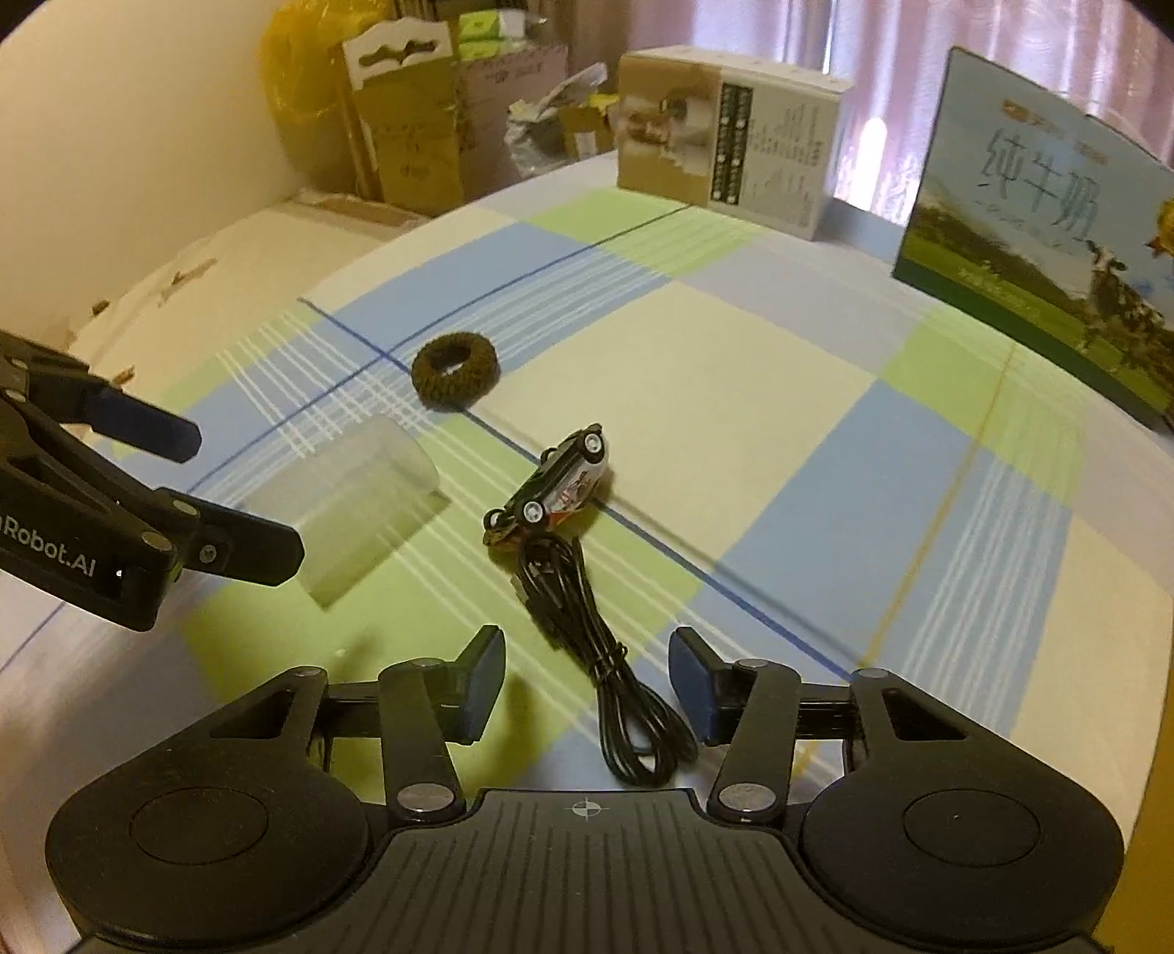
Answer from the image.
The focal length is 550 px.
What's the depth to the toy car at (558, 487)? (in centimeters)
I'd say 20.6 centimeters.
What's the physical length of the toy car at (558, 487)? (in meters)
around 0.063 meters
